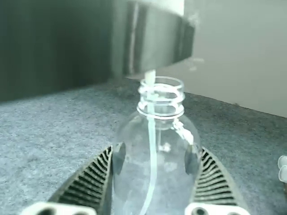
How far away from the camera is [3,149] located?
292 millimetres

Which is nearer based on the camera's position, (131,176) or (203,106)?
(131,176)

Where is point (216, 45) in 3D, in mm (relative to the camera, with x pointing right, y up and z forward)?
(140, 129, 420)

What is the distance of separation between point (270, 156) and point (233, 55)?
208 mm

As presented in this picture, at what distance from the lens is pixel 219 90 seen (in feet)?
1.507

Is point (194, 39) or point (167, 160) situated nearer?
point (167, 160)

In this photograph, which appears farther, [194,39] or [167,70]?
[167,70]

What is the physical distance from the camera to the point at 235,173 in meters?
0.285

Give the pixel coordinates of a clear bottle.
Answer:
[155,175]

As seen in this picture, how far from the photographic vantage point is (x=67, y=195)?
0.083m

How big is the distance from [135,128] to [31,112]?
1.131 ft

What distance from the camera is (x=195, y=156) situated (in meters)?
0.107

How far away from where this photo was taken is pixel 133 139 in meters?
0.105

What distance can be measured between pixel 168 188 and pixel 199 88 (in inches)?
15.77

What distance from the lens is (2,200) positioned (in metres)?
0.224

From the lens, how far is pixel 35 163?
274 millimetres

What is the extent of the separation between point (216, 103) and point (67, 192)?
1.365 ft

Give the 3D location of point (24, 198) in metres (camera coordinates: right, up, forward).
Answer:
(-0.141, -0.104, 0.229)
